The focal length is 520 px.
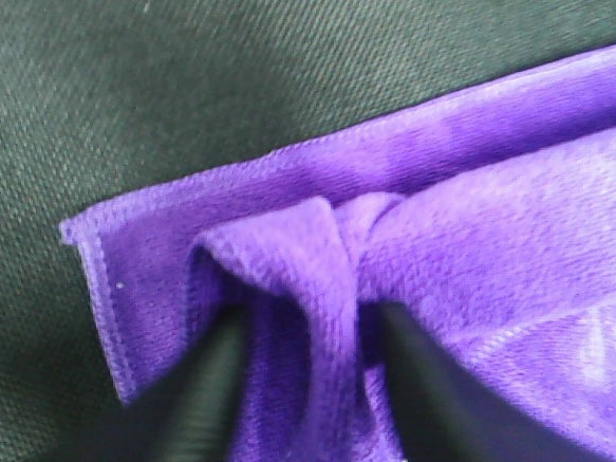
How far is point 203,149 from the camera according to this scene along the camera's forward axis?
142mm

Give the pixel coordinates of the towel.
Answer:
(314, 281)

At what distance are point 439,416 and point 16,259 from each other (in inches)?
4.31

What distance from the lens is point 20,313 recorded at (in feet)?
0.440

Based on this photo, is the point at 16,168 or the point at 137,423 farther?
the point at 16,168

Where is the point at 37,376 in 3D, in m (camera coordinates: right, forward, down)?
(-0.068, 0.135, 0.037)

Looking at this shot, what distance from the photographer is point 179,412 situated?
7.6cm

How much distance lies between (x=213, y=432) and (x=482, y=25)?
0.137 meters

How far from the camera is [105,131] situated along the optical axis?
0.136 metres

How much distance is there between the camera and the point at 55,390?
0.447 ft

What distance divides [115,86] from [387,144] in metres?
0.076

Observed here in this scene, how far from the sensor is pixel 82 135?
0.135m

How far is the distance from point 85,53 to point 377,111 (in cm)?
8.1

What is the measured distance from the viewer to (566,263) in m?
0.124

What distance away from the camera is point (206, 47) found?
0.459 ft

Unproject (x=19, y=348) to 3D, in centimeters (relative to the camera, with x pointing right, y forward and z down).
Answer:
(-7.2, 13.4, 2.9)
